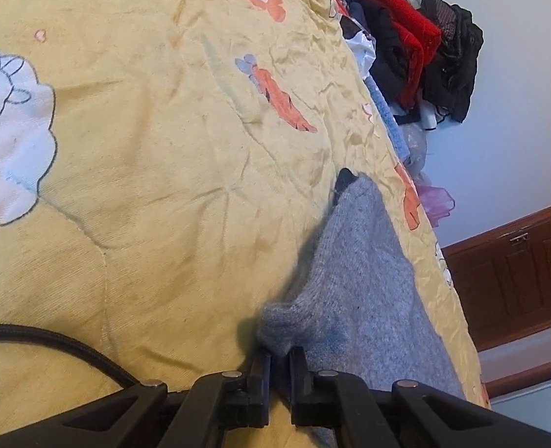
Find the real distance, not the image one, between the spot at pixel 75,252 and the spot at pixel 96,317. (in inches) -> 0.8
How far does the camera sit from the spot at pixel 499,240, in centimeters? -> 212.8
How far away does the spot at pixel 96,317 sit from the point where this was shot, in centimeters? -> 9.6
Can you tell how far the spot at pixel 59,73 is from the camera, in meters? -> 0.113
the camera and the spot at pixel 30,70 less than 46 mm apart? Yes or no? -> No
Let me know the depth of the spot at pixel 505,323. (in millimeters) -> 2274
